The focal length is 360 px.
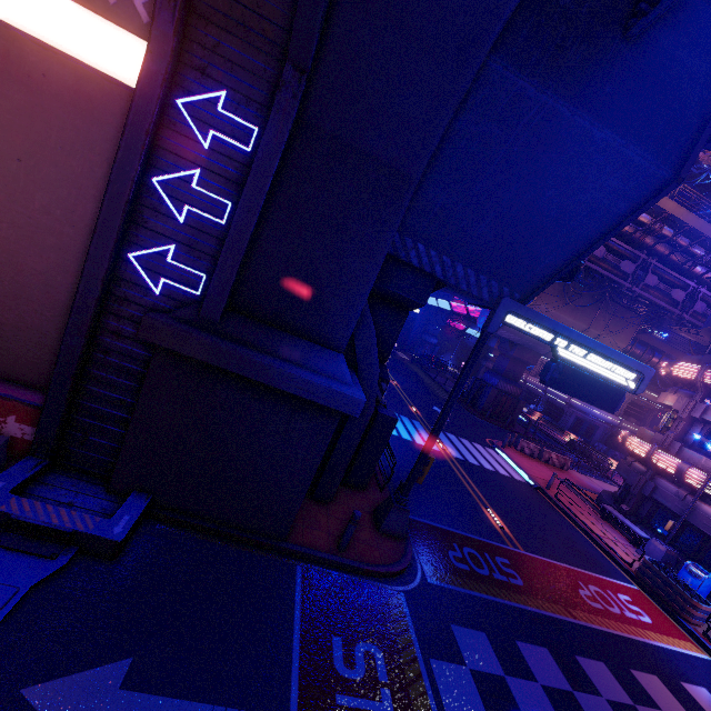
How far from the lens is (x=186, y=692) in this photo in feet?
16.4

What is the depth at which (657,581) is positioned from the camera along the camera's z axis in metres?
13.6

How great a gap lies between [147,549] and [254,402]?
3.37m

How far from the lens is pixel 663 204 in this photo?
896 inches

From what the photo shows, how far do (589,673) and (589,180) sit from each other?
37.8ft

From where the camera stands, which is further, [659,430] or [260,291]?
[659,430]

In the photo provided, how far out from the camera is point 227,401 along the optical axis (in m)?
7.22

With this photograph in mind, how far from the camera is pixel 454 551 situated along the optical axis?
36.1 feet

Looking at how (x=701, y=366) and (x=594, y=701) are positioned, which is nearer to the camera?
(x=594, y=701)

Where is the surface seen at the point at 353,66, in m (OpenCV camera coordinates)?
(-0.03, -4.95, 6.09)

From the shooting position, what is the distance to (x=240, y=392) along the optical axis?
7215 mm

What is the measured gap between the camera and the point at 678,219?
23.3 meters

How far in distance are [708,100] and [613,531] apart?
19.0 m

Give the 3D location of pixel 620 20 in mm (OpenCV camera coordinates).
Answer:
(4914, -6213, 6594)

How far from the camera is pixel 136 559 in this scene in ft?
21.4

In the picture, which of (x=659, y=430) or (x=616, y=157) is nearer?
(x=616, y=157)

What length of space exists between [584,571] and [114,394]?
16495mm

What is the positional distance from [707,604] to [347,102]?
19673mm

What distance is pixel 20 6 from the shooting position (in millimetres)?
6254

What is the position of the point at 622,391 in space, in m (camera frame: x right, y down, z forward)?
(7.67, 1.04, 10.21)

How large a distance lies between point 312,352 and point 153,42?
583 centimetres

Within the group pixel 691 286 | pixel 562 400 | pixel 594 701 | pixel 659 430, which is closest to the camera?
pixel 594 701

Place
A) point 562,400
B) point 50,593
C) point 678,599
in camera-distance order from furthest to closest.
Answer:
1. point 562,400
2. point 678,599
3. point 50,593
